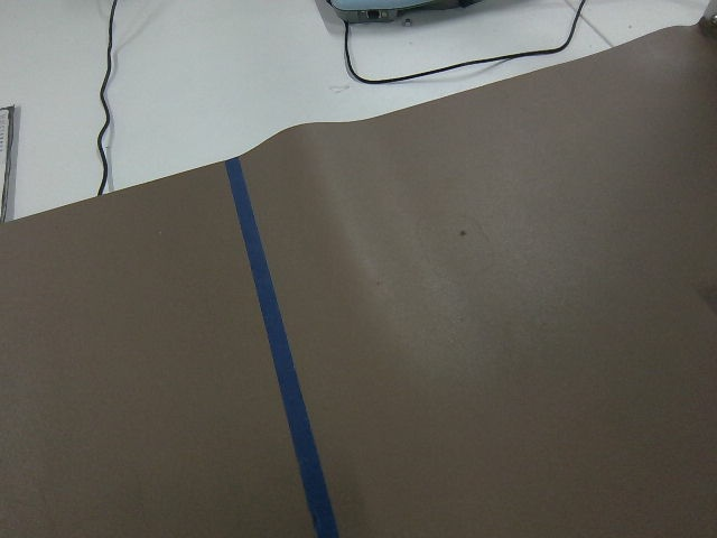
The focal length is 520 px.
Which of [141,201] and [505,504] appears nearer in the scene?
[505,504]

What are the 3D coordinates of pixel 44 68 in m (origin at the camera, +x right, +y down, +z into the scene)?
(-0.375, -0.242, 0.618)

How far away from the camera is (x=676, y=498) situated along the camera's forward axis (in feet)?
0.73

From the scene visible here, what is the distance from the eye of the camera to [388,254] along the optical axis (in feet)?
1.00

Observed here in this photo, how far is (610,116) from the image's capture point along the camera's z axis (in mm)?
352

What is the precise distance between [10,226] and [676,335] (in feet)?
1.33

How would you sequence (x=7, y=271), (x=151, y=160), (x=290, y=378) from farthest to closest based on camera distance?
(x=151, y=160) → (x=7, y=271) → (x=290, y=378)

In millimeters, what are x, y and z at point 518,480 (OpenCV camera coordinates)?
(71, 93, 234)

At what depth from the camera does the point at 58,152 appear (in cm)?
53.7

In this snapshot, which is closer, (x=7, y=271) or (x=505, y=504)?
(x=505, y=504)

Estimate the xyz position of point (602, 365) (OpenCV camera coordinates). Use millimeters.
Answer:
(121, 47, 259)

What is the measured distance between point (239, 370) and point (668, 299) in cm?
23.0

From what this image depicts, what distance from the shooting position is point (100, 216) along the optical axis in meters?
0.34

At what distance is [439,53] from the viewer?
0.57 m

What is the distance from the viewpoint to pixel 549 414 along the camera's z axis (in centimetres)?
24.9

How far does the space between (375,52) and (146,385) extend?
45.3 centimetres

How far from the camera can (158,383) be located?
0.28 m

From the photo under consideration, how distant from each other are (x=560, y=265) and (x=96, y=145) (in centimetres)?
47.4

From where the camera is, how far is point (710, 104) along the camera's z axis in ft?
1.15

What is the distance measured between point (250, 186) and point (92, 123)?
0.32 meters

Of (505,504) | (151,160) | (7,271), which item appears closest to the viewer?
(505,504)

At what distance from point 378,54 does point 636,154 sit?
1.109ft

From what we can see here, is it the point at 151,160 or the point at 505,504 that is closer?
the point at 505,504
